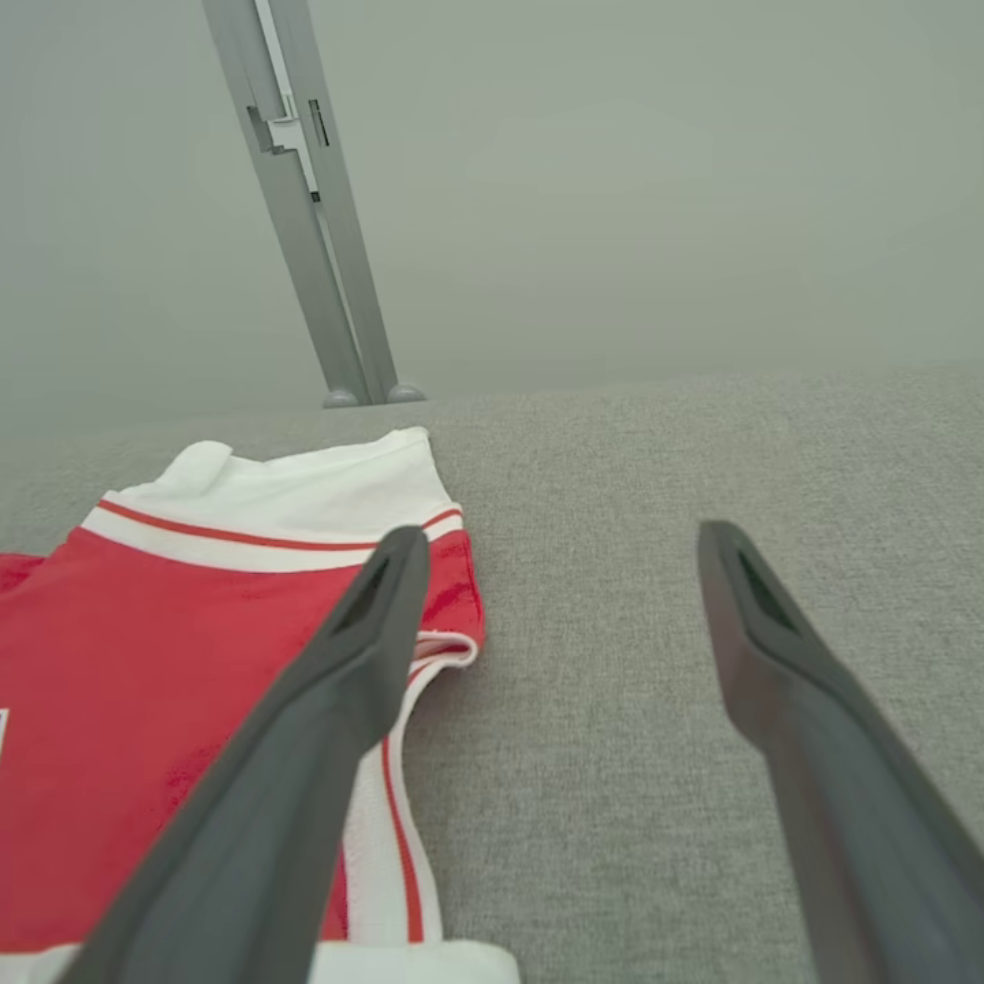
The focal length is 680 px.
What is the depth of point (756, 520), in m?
0.264
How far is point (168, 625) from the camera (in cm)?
22.6
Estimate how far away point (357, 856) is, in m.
0.165
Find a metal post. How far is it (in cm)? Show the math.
Location: (306, 205)
Edge pixels: (270, 212), (350, 188)
Span in the image = √((350 - 270)² + (212 - 188)²) = 84 px
True span ≈ 7.7 cm
Distance from the camera = focal length · true span / span in the image = 680 · 7.7 / 84 = 62.3 cm
